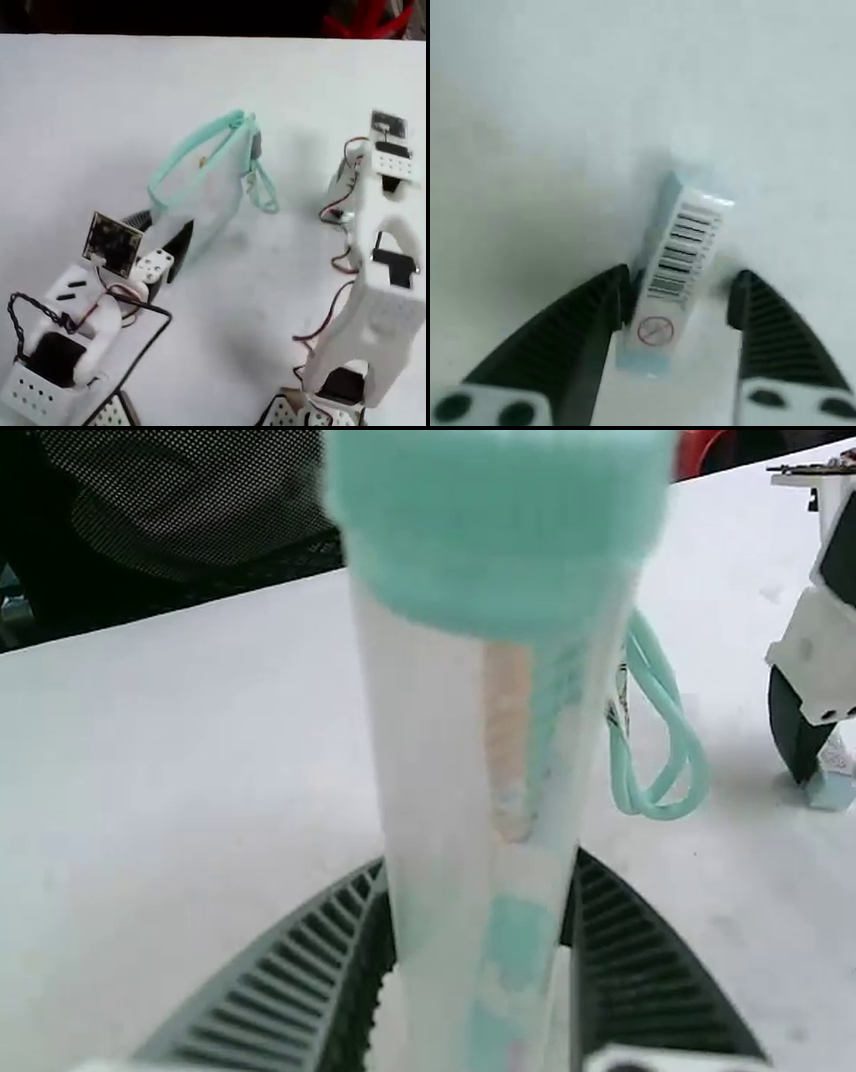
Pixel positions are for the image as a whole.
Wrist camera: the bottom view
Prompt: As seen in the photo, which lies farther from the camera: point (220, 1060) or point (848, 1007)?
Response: point (848, 1007)

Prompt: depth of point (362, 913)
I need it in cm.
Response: 11.5 cm

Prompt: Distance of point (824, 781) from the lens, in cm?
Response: 25.4 cm

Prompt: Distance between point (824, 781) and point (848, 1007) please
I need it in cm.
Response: 8.9 cm

